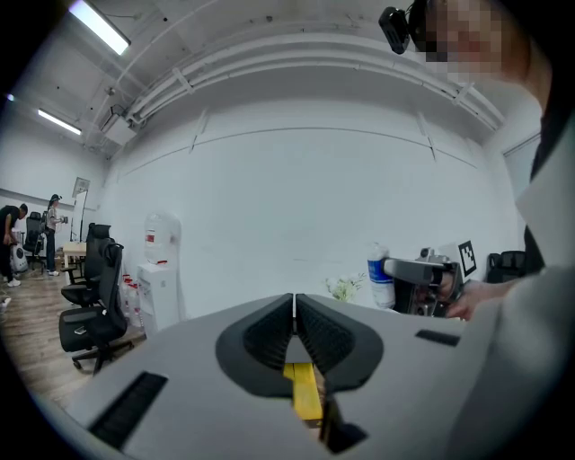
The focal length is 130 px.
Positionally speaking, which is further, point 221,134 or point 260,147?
point 221,134

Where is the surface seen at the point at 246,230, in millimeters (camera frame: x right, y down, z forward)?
(-321, 11, 1001)

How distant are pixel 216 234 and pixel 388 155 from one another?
1576 mm

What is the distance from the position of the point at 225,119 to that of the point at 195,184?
0.819 meters

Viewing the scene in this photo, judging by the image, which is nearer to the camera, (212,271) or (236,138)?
(212,271)

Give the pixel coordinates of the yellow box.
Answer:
[305,391]

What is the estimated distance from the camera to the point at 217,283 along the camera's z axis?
99.8 cm

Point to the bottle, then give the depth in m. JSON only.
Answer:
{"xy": [379, 274], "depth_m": 0.165}

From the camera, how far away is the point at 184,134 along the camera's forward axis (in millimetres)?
1288

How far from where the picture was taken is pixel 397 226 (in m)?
0.842

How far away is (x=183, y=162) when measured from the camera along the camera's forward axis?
1205 millimetres

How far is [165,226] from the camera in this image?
3.250 feet

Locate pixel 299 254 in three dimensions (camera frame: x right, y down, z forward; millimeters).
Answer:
(74, 179, 927)

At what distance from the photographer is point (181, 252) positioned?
1088mm

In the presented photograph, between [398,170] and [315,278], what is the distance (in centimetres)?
107.9

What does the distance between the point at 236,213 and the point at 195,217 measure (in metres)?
0.445

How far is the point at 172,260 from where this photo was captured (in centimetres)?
104.5

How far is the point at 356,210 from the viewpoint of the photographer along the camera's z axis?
89.9 cm

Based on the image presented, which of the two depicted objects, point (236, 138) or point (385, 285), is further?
point (236, 138)
